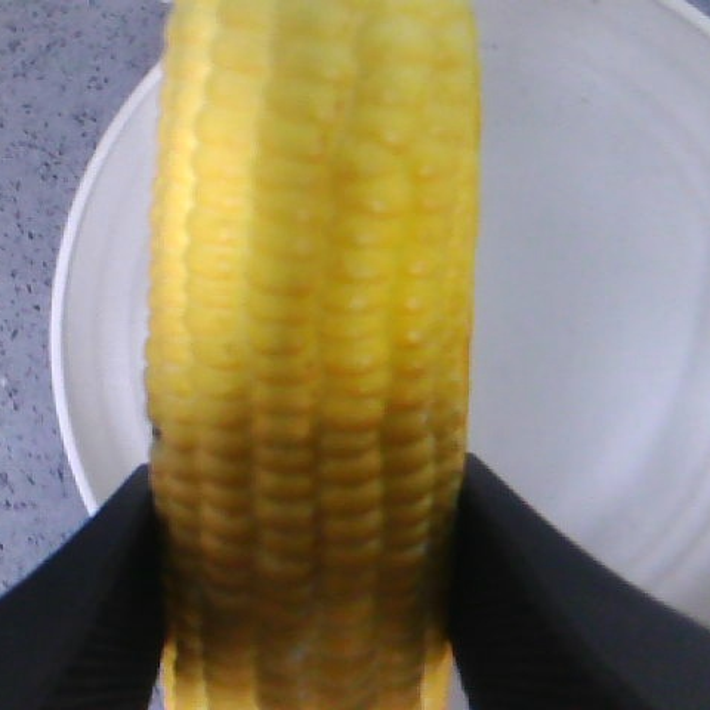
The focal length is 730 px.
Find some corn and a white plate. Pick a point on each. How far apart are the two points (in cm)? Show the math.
Corn: pixel (315, 210), depth ≈ 8.5 cm
White plate: pixel (635, 385), depth ≈ 19.3 cm
Difference in the image plane ≈ 9.1 cm
Depth difference = 19.3 − 8.5 = 10.8 cm
Total distance = √(difference in the image plane² + depth difference²) = √(9.1² + 10.8²) = 14.1 cm
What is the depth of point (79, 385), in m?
0.202
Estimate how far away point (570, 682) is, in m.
0.060
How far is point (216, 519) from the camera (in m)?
0.092
